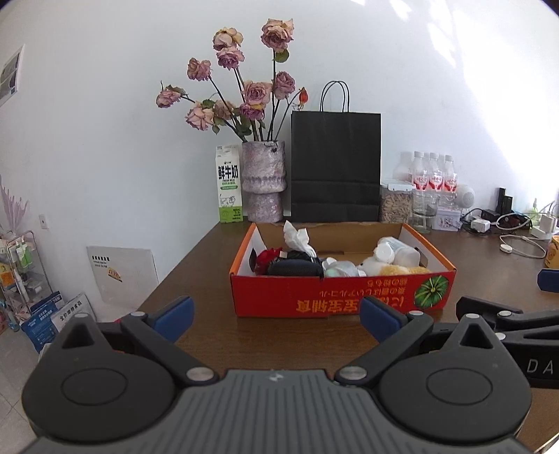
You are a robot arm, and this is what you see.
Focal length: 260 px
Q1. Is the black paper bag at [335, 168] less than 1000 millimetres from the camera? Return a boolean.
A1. true

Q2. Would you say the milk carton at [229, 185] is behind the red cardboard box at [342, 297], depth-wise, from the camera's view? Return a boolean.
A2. true

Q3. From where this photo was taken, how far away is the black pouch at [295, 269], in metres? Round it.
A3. 0.33

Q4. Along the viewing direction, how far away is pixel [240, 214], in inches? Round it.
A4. 31

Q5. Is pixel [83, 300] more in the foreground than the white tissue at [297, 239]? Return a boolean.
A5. false

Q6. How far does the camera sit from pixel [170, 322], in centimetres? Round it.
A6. 11

